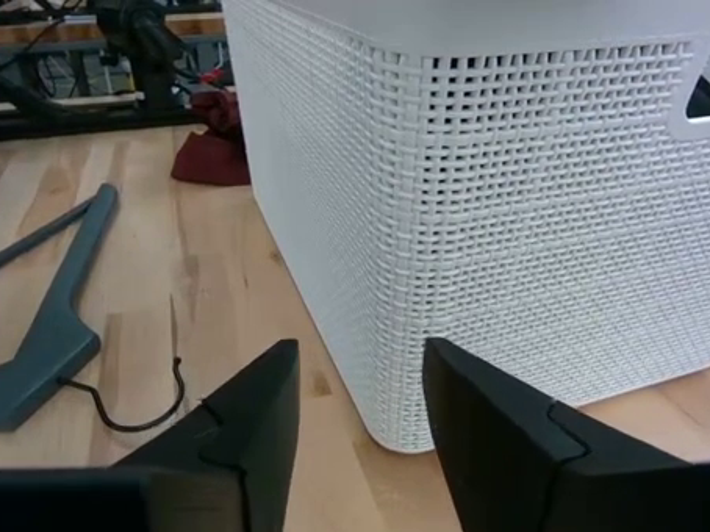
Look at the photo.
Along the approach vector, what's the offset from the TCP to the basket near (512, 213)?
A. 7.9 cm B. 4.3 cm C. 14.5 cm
A. 7.9 cm
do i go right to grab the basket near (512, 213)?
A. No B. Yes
B. Yes
